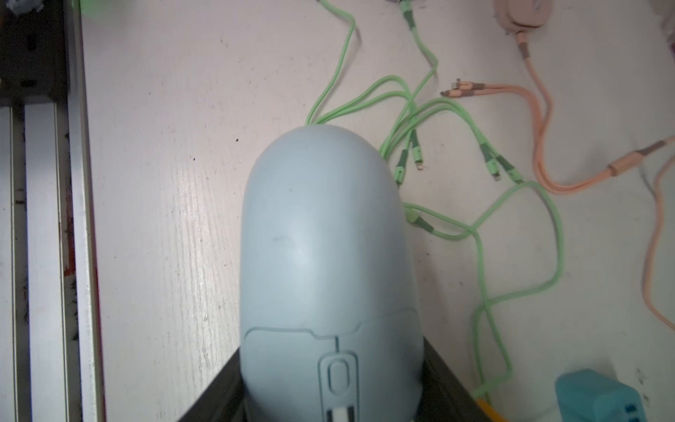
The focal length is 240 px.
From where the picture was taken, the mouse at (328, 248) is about 6.2 cm away.
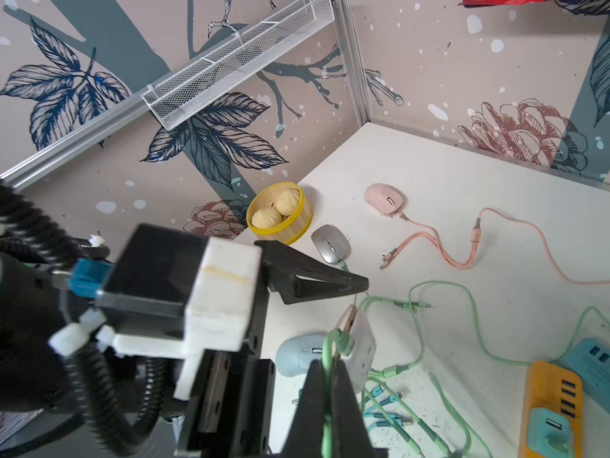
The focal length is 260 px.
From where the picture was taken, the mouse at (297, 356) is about 44.4 cm away.
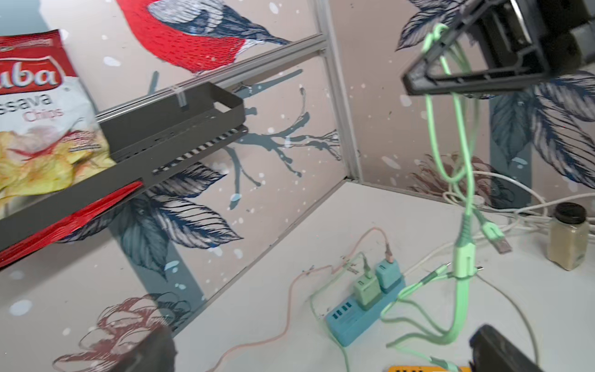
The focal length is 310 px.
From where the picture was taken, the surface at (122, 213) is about 62.1 cm away.
